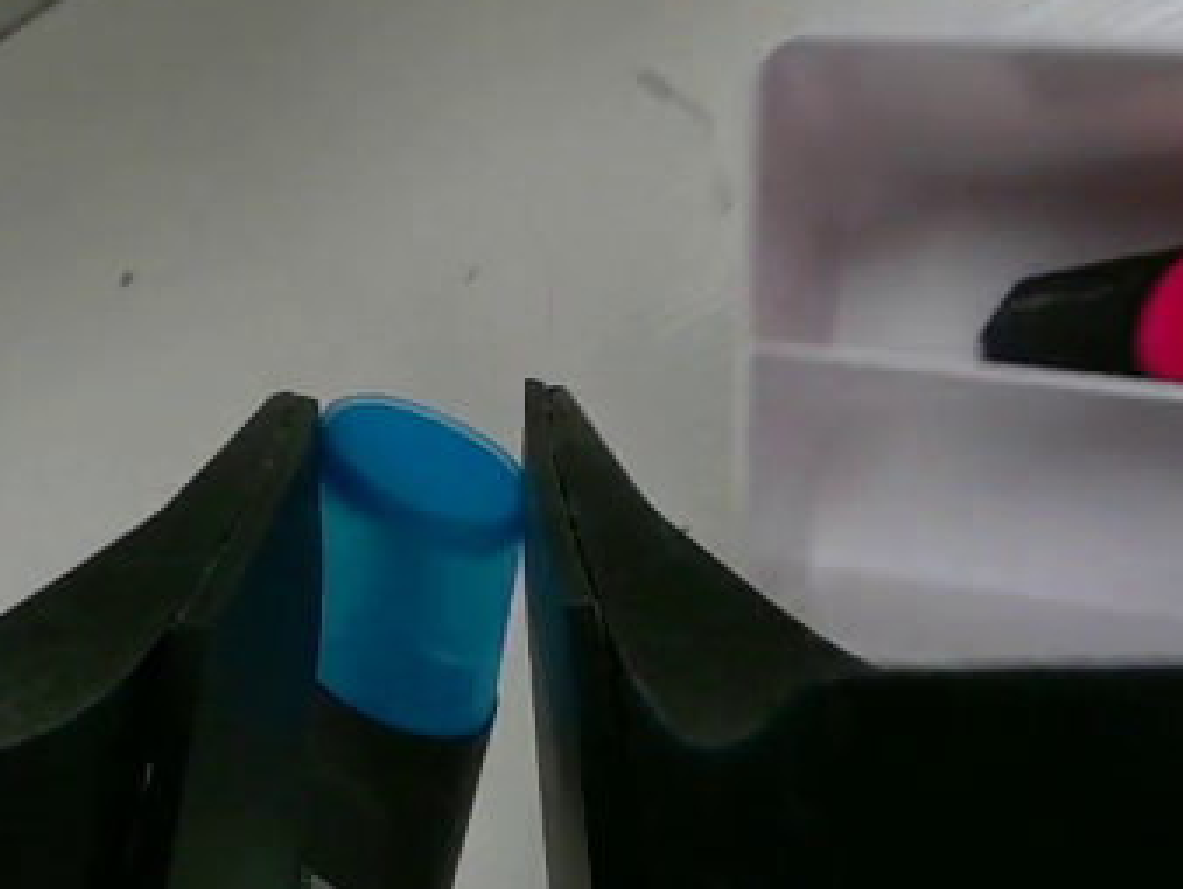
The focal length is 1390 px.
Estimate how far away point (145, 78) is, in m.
0.41
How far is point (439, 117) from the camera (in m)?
0.37
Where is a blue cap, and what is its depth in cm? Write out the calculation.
Position in the image: (418, 495)
Opposite edges: (419, 733), (424, 407)
Span in pixels = sqrt((424 - 419)^2 + (733 - 407)^2) = 326 px
Real span: about 3.6 cm
Distance from the camera = focal length * real span / span in pixels = 1390 * 3.6 / 326 = 15.3 cm
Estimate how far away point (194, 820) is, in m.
0.08
